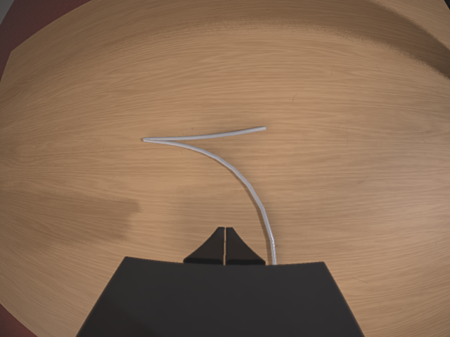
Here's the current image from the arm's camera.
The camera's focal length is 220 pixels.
sideways alignment to the surface at (x=436, y=217)	Right by 26 cm.
offset from gripper axis to the surface at (x=115, y=83)	Left by 15 cm; up by 13 cm.
the surface at (x=436, y=66) fingertip range	36 cm.
